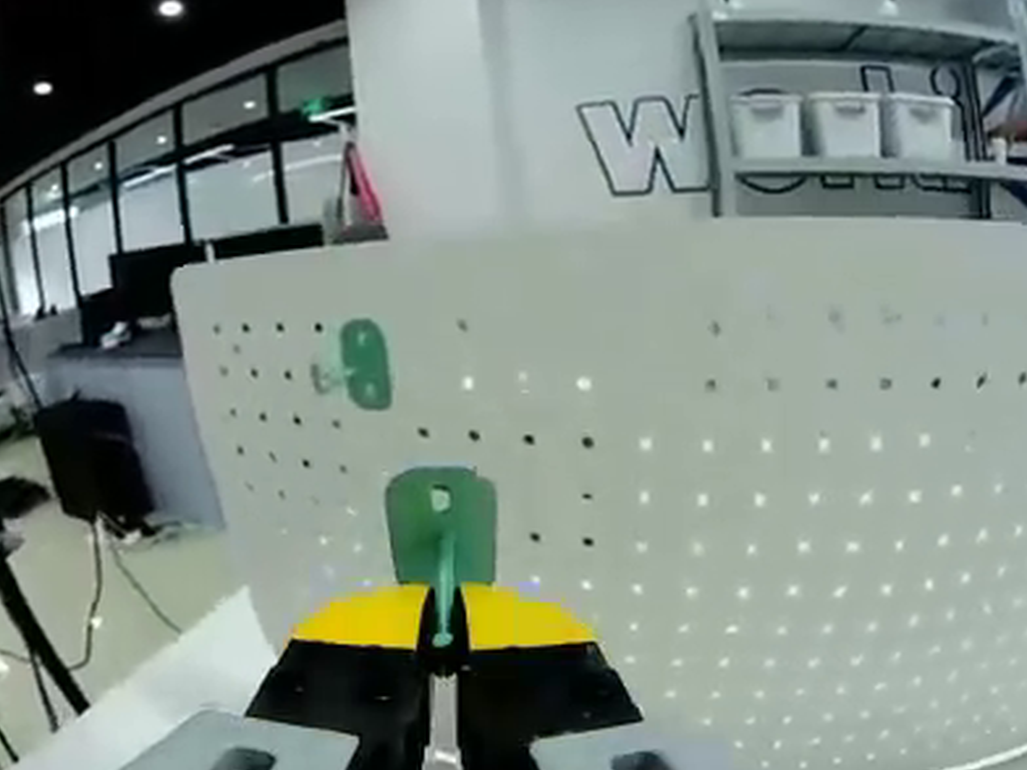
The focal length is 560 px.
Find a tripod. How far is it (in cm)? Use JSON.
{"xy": [37, 635], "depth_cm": 55.7}
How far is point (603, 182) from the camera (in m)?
2.48
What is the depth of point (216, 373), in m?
0.31
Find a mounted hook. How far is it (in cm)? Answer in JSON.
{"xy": [362, 362], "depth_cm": 26.4}
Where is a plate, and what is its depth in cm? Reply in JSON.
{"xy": [800, 496], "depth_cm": 19.2}
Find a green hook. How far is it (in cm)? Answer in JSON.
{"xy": [441, 527], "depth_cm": 12.1}
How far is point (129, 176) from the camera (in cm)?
434.9
